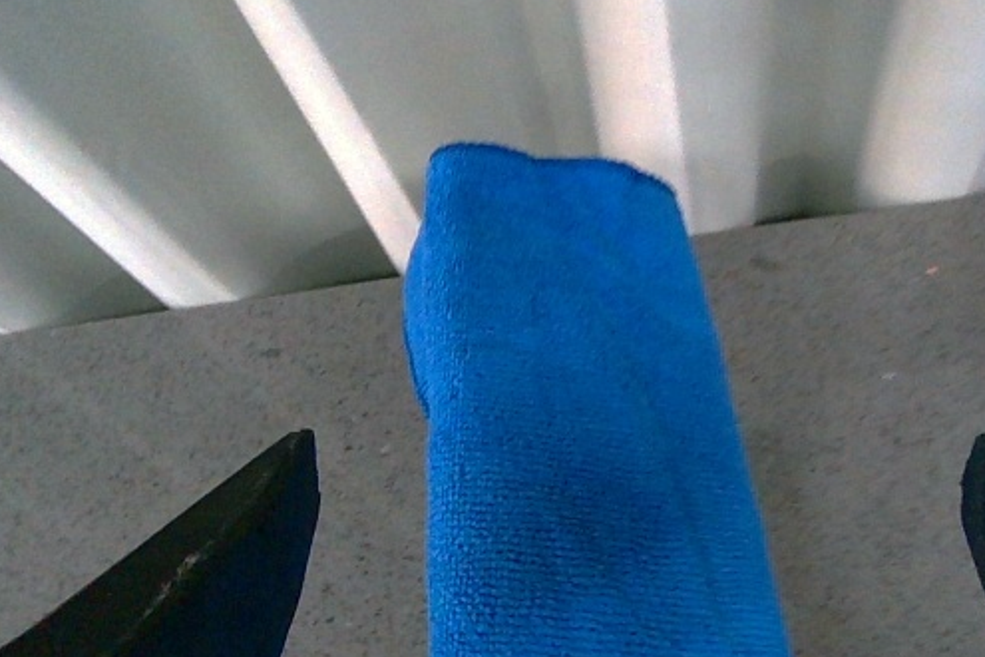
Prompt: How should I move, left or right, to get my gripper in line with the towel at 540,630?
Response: Confirmed: left.

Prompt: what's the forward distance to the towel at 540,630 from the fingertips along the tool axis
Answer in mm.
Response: 54mm from the fingertips.

